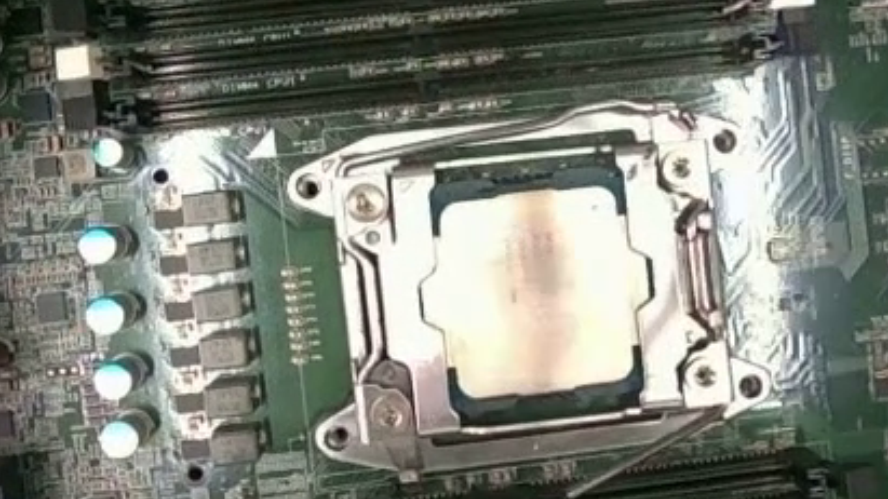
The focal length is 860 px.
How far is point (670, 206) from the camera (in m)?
0.191
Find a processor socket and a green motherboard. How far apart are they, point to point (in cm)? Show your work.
Processor socket: at (530, 264), depth ≈ 18.7 cm
Green motherboard: at (871, 29), depth ≈ 20.0 cm
Difference in the image plane ≈ 9.8 cm
Depth difference = 20.0 - 18.7 = 1.3 cm
Straight-line distance = √(difference in the image plane² + depth difference²) = √(9.8² + 1.3²) = 9.9 cm
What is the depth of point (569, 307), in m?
0.188
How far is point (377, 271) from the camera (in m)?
0.188
